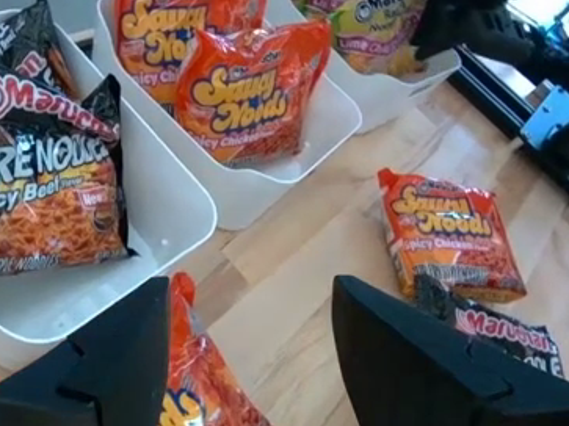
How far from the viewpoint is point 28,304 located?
28.3 cm

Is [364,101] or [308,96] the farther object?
[364,101]

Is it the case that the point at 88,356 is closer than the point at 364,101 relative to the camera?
Yes

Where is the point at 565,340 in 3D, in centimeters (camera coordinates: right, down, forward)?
(26.6, 12.3, 53.4)

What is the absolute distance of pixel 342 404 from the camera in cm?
36.6

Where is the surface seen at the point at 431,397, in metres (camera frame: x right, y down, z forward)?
(0.020, 0.025, 0.073)

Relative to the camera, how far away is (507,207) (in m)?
0.619

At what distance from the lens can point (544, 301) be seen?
554mm

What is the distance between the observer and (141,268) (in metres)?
0.335

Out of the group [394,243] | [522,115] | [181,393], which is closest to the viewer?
[181,393]

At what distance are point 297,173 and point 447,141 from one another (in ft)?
0.837

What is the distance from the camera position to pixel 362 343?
0.093 m

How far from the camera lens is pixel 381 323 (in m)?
0.086

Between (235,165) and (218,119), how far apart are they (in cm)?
5.8

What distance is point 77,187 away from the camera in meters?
0.277

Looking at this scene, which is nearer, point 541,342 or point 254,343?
point 254,343

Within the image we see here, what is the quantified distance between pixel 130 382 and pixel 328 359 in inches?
12.87

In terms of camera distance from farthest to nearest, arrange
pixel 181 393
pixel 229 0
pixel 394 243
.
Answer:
pixel 394 243 → pixel 229 0 → pixel 181 393

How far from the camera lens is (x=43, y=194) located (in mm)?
253

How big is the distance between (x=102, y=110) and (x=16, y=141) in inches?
2.66

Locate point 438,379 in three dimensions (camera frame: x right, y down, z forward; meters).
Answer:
(0.020, 0.022, 0.071)

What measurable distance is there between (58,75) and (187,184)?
110mm

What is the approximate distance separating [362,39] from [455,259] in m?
0.226
